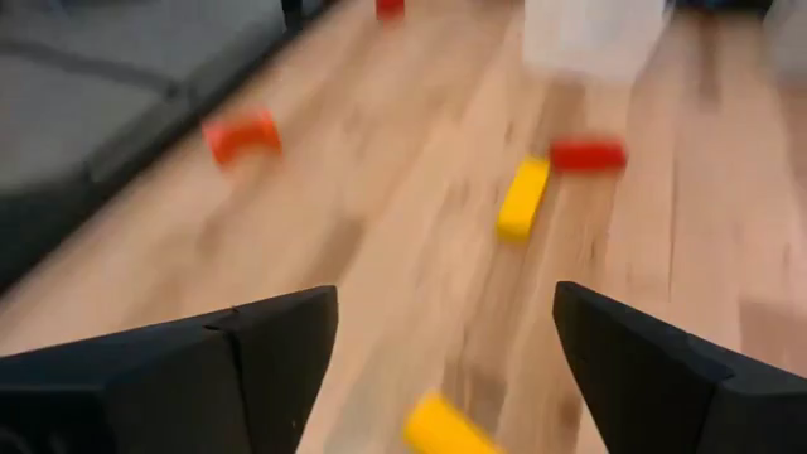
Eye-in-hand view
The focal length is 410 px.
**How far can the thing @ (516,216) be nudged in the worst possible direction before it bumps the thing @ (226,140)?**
22 cm

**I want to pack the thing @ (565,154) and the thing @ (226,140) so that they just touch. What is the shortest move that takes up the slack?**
26 cm

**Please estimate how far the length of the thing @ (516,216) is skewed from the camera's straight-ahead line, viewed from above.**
28 degrees

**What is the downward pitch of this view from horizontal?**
52 degrees

